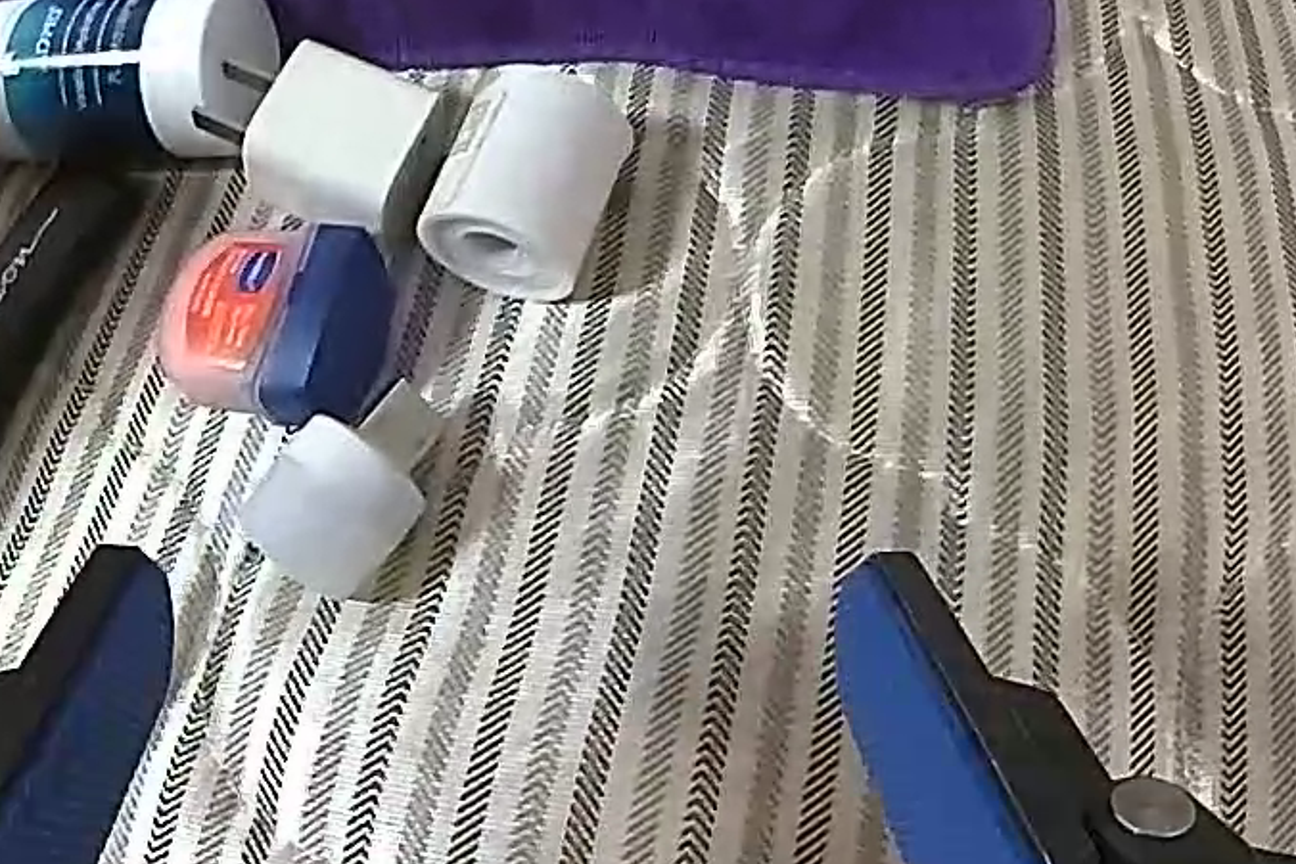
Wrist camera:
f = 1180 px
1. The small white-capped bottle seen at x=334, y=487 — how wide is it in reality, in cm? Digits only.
2.4
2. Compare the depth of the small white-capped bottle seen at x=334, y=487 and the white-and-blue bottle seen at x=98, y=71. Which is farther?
white-and-blue bottle
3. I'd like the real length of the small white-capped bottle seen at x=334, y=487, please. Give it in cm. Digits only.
3.5
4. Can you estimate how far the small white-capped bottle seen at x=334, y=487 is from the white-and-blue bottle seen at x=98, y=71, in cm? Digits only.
10.2
